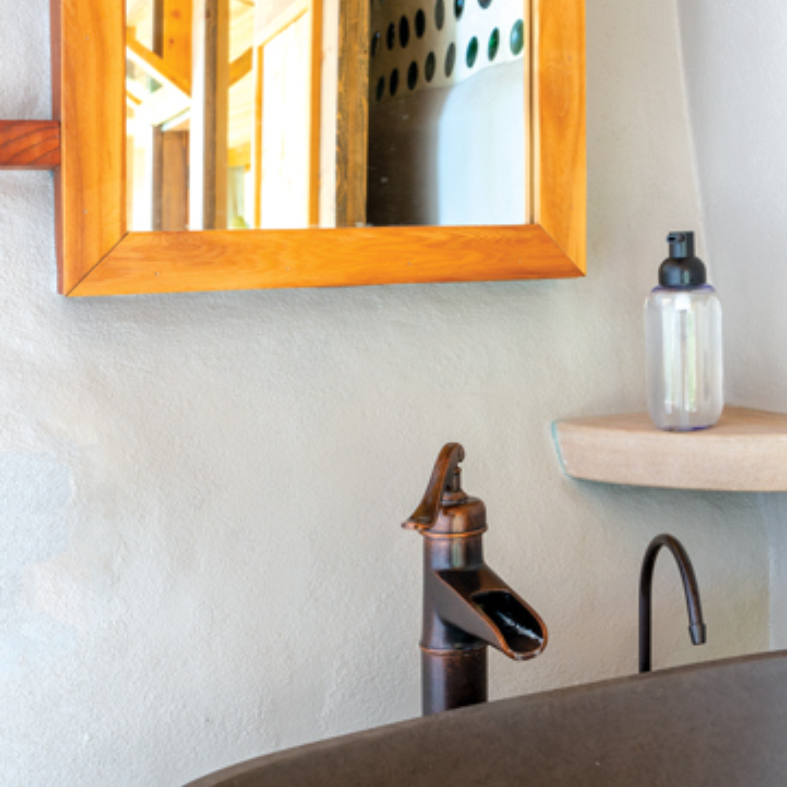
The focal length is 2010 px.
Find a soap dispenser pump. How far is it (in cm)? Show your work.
Position in the image: (683, 343)
Opposite edges: (681, 232), (685, 430)
Span in pixels = √((685 − 681)² + (430 − 232)²) = 198 px
Actual span ≈ 16.3 cm
Depth = focal length × actual span / span in pixels = 2010 × 16.3 / 198 = 165.5 cm
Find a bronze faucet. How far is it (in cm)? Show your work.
Position in the image: (463, 596)
Opposite edges: (448, 445), (476, 703)
Span in pixels = √((476 − 448)² + (703 − 445)²) = 260 px
Actual span ≈ 19.0 cm
Depth = focal length × actual span / span in pixels = 2010 × 19.0 / 260 = 146.9 cm
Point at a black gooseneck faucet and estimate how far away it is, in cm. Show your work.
Position in the image: (650, 596)
Opposite edges: (648, 670), (672, 537)
Span in pixels = √((672 − 648)² + (670 − 537)²) = 135 px
Actual span ≈ 10.8 cm
Depth = focal length × actual span / span in pixels = 2010 × 10.8 / 135 = 160.8 cm
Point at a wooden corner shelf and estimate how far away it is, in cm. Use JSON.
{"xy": [716, 452], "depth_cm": 162.0}
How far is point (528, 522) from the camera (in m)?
1.70
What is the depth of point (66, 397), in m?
1.48
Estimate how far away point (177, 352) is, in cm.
151.2
